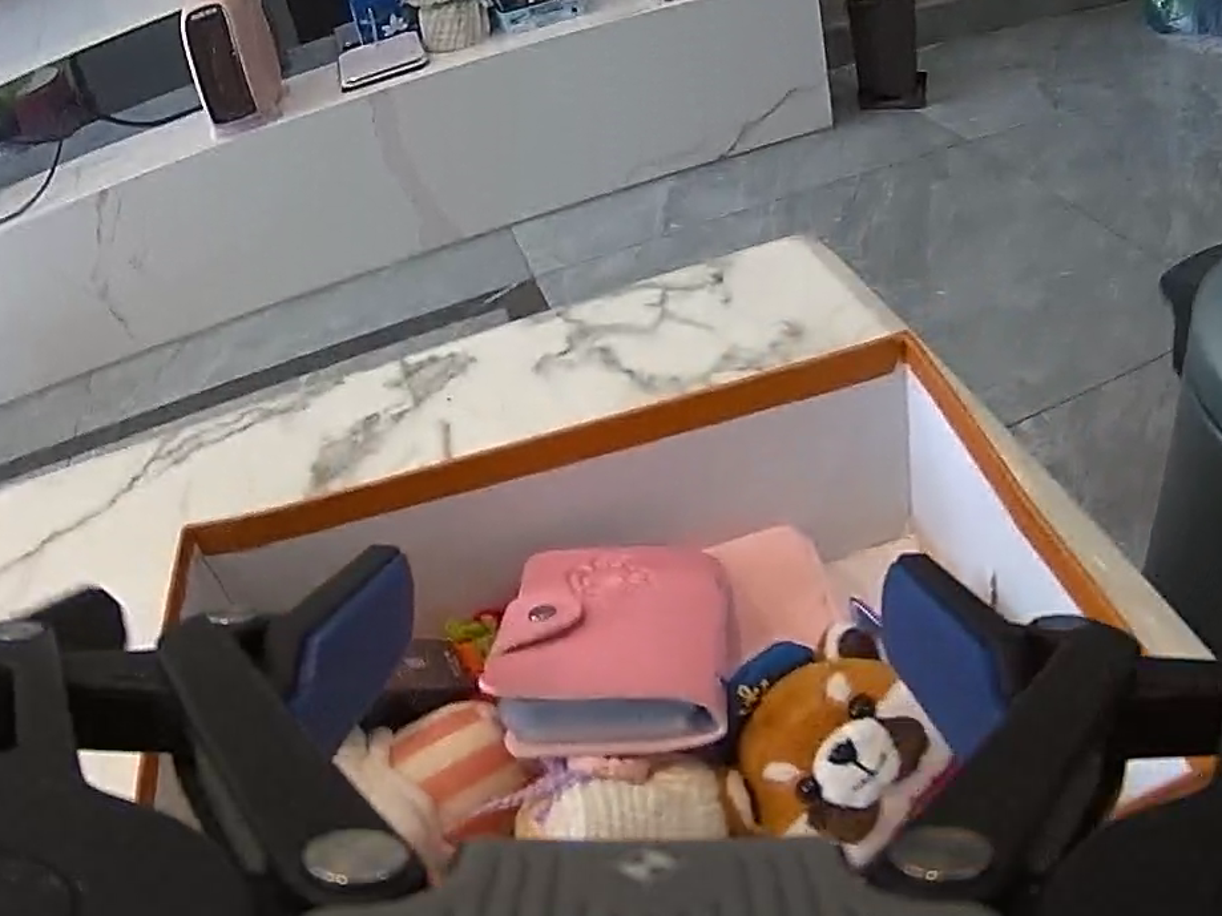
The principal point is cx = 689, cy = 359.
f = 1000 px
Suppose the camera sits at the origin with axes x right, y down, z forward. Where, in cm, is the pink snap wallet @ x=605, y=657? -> (-1.5, 10.3, 30.5)
